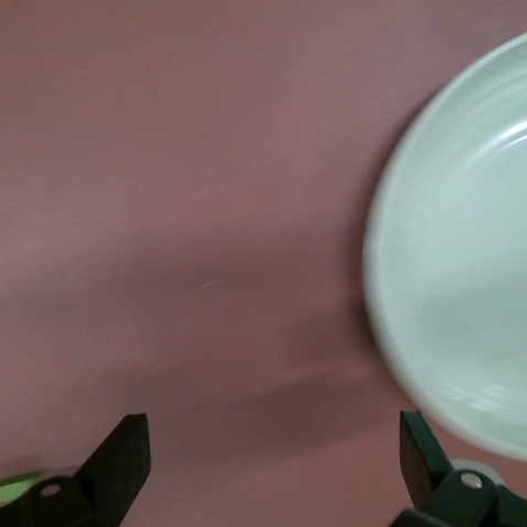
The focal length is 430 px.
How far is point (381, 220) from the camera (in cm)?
18.3
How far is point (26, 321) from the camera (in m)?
0.219
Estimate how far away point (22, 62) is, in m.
0.197
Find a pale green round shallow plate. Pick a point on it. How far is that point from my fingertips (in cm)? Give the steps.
Where the fingertips would meet: at (274, 419), depth ≈ 16.4 cm
Pale green round shallow plate: at (513, 203), depth ≈ 20.2 cm
Forward = object depth - fingertip depth = 20.2 - 16.4 = 3.8 cm
Right of the fingertips ≈ 11.1 cm
Down from the fingertips ≈ -8.9 cm
Total distance = sqrt(forward^2 + right^2 + down^2) = sqrt(3.8^2 + 11.1^2 + (-8.9)^2) = 14.7 cm
